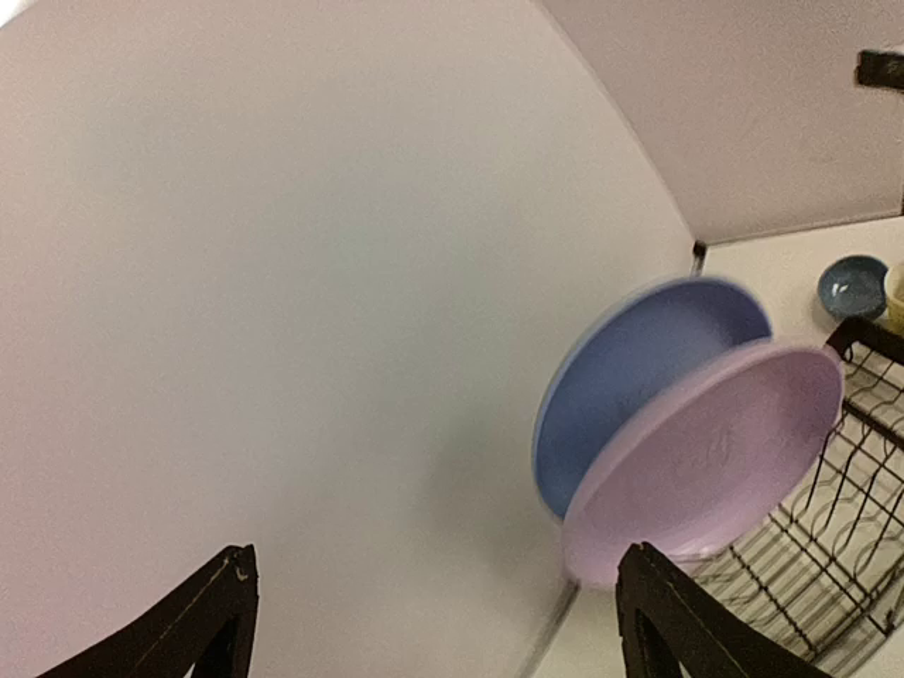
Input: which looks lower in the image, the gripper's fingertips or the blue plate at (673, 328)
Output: The gripper's fingertips
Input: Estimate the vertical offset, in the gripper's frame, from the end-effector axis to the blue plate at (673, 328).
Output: 2.7 cm down
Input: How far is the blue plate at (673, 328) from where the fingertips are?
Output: Approx. 23.5 cm
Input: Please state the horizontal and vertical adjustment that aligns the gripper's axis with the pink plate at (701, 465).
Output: 16.0 cm right; 9.7 cm down
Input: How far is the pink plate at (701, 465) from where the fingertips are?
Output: Approx. 23.1 cm
